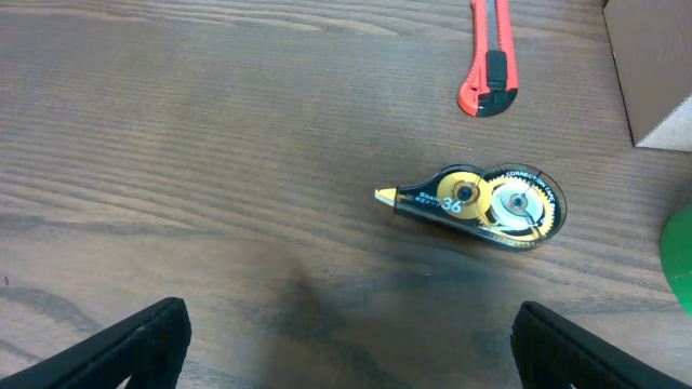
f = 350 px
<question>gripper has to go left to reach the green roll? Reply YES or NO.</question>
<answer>NO</answer>
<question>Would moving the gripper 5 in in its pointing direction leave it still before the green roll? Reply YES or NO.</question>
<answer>NO</answer>
